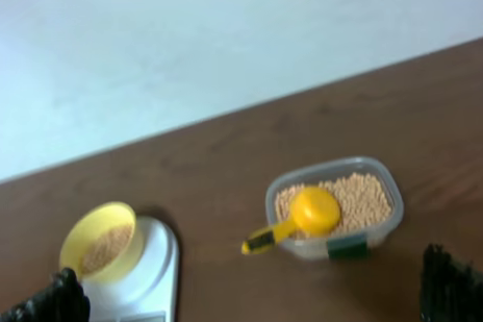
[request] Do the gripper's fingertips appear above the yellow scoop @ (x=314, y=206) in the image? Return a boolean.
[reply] False
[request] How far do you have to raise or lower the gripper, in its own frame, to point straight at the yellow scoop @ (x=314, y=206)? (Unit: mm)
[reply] 138 down
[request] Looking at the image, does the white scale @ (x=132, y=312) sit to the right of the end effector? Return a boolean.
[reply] False
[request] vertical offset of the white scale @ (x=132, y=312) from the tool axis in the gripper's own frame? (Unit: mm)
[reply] 285 down
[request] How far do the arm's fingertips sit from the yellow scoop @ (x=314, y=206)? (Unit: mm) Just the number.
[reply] 332
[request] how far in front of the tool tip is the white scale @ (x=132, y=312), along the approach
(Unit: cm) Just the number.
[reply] 26.0
